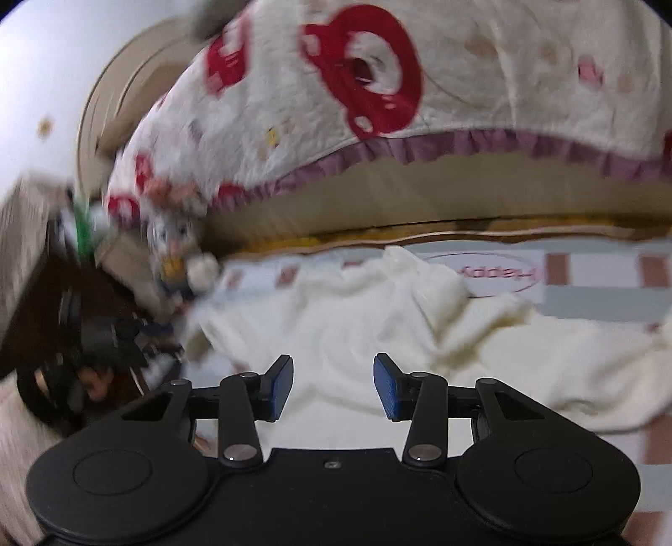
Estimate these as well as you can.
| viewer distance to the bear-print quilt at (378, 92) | 0.422 meters |
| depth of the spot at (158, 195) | 0.817 meters |
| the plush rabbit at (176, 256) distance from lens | 0.928 meters |
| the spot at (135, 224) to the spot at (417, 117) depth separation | 0.566 meters |
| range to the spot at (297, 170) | 0.621 meters |
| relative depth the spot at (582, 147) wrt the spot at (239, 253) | -0.737 meters |
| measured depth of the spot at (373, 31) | 0.347 meters |
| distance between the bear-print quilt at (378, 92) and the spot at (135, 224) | 0.988 meters |
